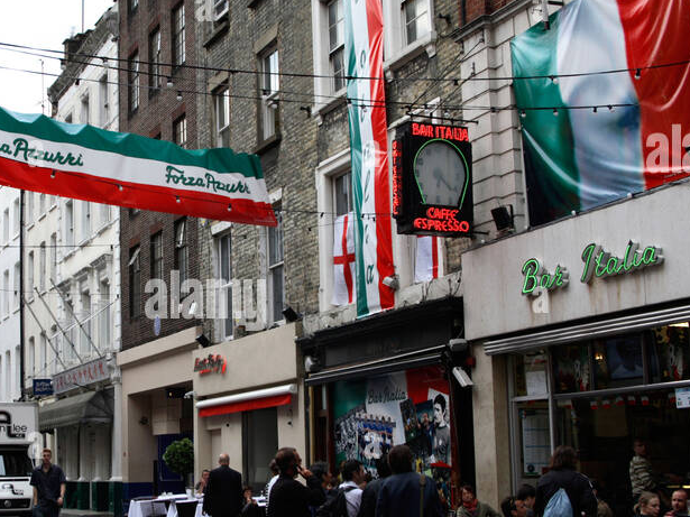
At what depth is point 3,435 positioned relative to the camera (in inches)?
1005

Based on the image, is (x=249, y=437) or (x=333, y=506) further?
(x=249, y=437)

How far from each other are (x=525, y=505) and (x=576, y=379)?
3.20 m

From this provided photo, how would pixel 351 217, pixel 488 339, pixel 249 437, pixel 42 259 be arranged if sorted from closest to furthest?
pixel 488 339 → pixel 351 217 → pixel 249 437 → pixel 42 259

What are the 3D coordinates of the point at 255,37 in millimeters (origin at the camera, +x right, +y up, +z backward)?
(-2119, 5107, -25239)

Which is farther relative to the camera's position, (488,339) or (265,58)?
(265,58)

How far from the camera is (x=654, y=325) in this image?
1362cm

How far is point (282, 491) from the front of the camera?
377 inches

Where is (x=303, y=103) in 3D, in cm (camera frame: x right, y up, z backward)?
(-89, 319, -2256)

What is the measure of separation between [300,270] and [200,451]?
23.5ft

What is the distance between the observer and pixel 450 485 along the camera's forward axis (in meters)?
17.2

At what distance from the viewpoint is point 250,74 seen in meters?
25.1

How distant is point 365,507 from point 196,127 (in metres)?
18.9

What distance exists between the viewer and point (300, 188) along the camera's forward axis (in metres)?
22.5

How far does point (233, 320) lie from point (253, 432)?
2.71 metres

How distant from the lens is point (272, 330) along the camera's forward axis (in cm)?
2305

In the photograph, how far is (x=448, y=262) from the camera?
17868mm

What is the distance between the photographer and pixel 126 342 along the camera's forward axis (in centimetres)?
3132

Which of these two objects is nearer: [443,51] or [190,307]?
[443,51]

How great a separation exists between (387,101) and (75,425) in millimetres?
19610

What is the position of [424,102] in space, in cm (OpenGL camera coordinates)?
(129, 259, -1853)

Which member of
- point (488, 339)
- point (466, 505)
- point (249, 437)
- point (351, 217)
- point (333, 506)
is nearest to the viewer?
point (333, 506)

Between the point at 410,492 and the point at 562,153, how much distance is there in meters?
7.52
